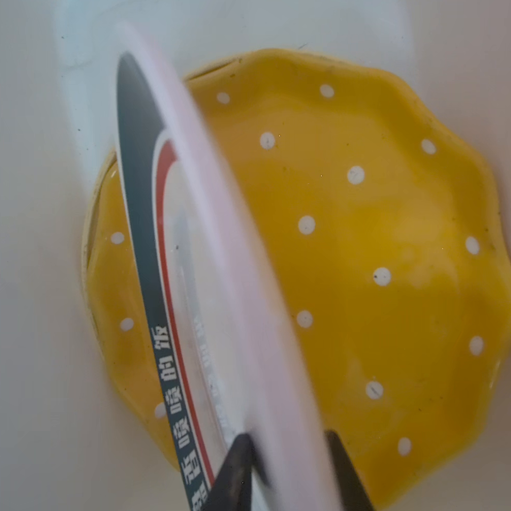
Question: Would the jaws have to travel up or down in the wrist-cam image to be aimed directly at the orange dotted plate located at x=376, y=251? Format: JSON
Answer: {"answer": "up"}

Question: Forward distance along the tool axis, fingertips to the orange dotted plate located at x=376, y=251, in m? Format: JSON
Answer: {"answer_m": 0.079}

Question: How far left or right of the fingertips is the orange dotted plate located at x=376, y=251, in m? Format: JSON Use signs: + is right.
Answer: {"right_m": 0.041}

